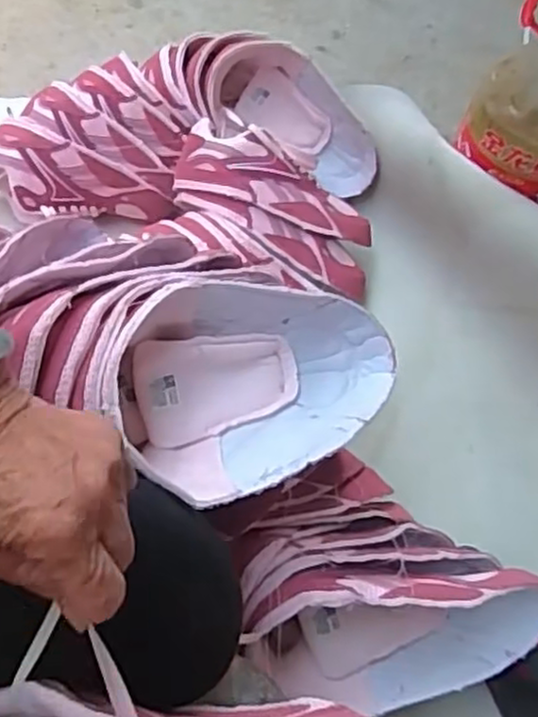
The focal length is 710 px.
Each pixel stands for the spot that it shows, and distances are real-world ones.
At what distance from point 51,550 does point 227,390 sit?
300 mm

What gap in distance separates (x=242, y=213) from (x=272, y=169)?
0.064m

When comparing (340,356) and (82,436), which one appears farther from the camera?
(340,356)

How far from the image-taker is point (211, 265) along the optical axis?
543 mm

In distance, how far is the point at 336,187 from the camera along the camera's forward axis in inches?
37.58

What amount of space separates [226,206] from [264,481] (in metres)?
0.388

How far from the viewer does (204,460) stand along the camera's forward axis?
0.539 meters

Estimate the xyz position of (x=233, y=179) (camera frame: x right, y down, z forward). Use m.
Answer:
(-0.041, -0.206, 0.796)

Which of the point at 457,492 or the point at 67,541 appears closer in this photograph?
the point at 67,541

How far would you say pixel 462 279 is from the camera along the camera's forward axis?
863 mm

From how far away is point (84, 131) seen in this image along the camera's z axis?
2.758ft

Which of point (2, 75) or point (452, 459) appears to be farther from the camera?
point (2, 75)

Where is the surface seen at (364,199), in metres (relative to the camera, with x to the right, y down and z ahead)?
(0.120, -0.206, 0.911)

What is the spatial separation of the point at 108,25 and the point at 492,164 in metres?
0.683

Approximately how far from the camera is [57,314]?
0.467m

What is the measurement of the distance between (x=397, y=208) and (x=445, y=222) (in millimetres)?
60

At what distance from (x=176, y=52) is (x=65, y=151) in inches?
8.40

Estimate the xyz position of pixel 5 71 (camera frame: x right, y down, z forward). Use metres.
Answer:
(-0.413, -0.450, 1.029)

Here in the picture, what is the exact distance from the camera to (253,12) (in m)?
1.170

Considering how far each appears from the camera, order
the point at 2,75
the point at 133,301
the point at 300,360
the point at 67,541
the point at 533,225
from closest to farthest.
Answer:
the point at 67,541 < the point at 133,301 < the point at 300,360 < the point at 533,225 < the point at 2,75

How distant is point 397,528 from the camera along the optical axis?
656mm

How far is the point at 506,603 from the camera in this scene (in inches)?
25.83

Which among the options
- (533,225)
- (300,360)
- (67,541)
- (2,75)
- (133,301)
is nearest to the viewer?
(67,541)
